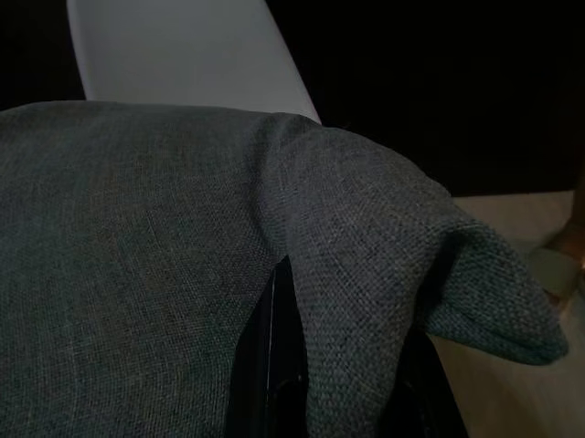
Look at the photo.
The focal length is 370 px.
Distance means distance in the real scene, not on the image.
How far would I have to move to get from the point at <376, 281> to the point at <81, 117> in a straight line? 18.1 cm or so.
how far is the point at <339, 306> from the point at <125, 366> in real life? Close to 5.6 cm.
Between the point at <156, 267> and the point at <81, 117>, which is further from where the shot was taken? The point at <81, 117> is farther.
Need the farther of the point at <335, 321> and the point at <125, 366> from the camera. I'd go with the point at <125, 366>.
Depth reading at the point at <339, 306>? Maybe 6.4 cm.
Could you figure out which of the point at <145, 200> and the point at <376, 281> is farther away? I think the point at <145, 200>.
